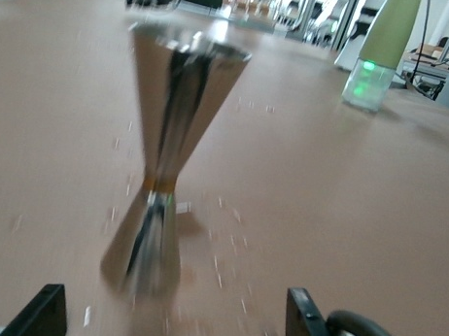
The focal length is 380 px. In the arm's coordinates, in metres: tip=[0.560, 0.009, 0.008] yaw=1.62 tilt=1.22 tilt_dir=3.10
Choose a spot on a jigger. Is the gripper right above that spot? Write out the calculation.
Jigger: at (169, 150)
Where the gripper would land: (171, 326)
Gap right in the picture ≈ -0.016 m
Gap up in the picture ≈ 0.022 m
Picture right, in the arm's axes = (cos(yaw), sin(yaw)) = (cos(1.62), sin(1.62)) = (-0.049, 0.999)
Picture up, in the arm's axes = (-sin(yaw), cos(yaw)) = (-0.999, -0.049)
Move = gap right × picture right + gap up × picture up = -0.016 × (-0.049, 0.999) + 0.022 × (-0.999, -0.049) = (-0.021, -0.017) m
New position = tip + move = (0.560, 0.009) + (-0.021, -0.017) = (0.539, -0.008) m
Length of the move = √((-0.021)² + (-0.017)²) = 0.027 m
Lined up (within 0.02 m)? 0.027 ≥ 0.02, so no
